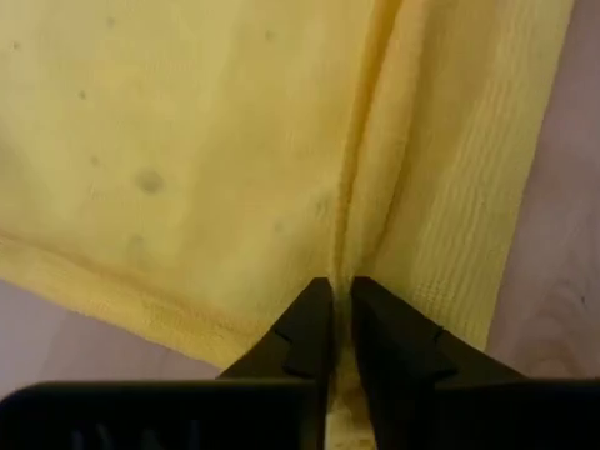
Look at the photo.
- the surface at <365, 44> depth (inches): 4.7
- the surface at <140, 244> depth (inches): 5.4
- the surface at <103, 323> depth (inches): 5.7
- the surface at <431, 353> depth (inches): 2.5
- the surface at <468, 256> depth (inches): 4.2
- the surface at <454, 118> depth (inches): 4.3
